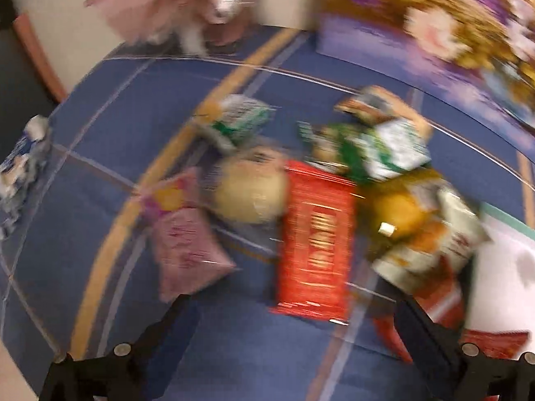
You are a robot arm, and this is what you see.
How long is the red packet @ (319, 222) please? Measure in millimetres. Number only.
114
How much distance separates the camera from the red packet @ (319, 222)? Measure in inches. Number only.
7.3
